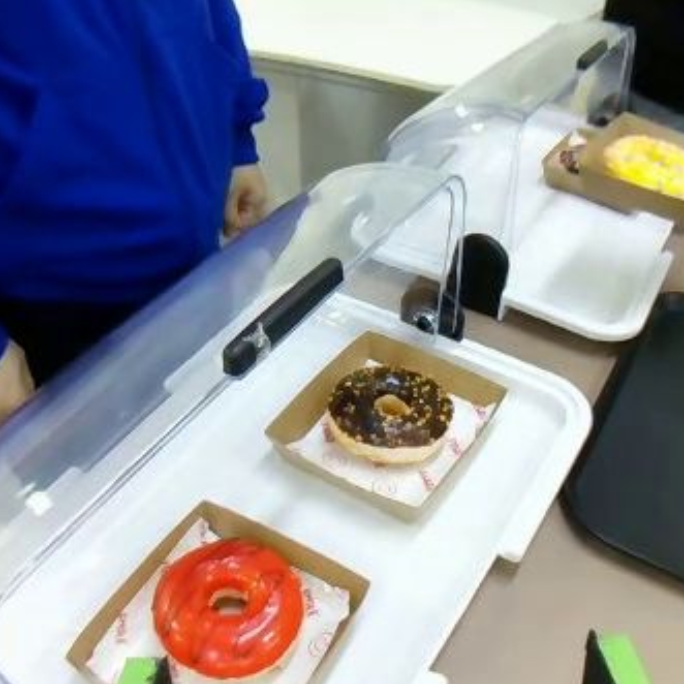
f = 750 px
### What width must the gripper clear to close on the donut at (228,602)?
That'd be about 9.0 centimetres.

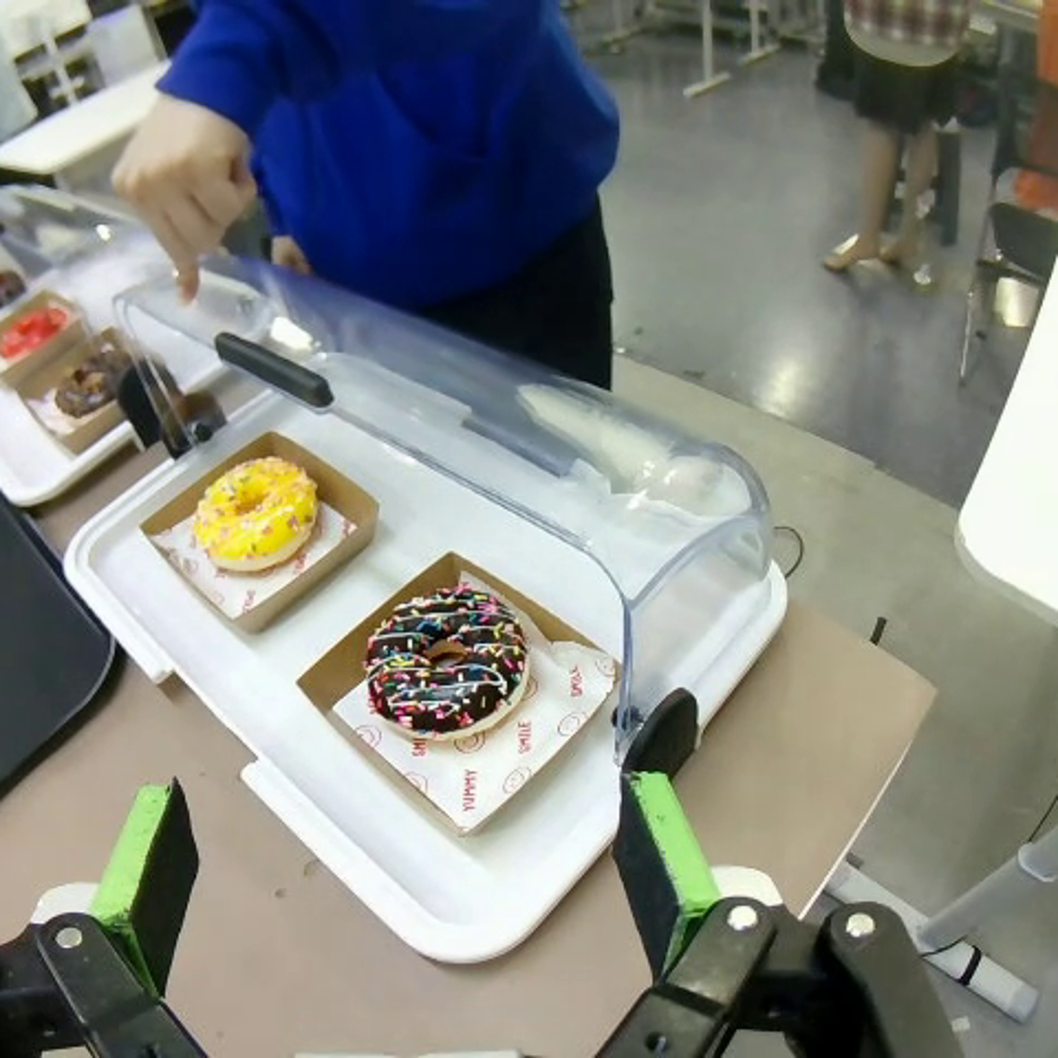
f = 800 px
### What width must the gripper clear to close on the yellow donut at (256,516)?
That'd be about 9.0 centimetres.

